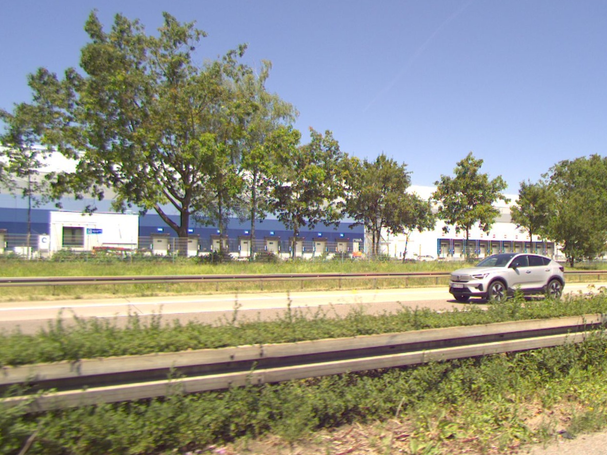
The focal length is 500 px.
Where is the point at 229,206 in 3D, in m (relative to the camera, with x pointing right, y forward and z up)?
(-5.74, 41.79, 1.63)

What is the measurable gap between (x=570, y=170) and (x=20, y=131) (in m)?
66.6

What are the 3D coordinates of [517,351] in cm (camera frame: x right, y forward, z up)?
(224, 501, -125)

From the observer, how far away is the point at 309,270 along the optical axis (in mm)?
23981

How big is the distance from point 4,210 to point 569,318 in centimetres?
9060

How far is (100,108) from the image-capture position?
3413 cm

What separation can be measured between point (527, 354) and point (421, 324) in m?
1.40

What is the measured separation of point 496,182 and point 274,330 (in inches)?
1863

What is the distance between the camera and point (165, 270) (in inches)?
847

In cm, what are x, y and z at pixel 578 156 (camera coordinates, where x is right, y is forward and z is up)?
(4242, 7335, 1070)

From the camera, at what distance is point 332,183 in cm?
4756

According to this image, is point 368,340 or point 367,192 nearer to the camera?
point 368,340

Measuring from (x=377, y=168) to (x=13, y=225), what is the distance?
2491 inches

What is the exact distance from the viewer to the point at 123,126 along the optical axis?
124ft

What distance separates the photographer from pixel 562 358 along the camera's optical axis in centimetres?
510

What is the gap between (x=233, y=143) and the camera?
38.2 meters

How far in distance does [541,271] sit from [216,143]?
23.9 meters

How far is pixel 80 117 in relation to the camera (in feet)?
112

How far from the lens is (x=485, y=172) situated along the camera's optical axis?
1794 inches

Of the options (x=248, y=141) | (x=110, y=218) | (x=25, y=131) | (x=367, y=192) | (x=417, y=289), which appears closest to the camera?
(x=417, y=289)

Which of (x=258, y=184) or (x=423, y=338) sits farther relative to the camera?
(x=258, y=184)

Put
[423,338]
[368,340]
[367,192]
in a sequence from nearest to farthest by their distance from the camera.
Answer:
[368,340], [423,338], [367,192]

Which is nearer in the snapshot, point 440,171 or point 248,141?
point 248,141
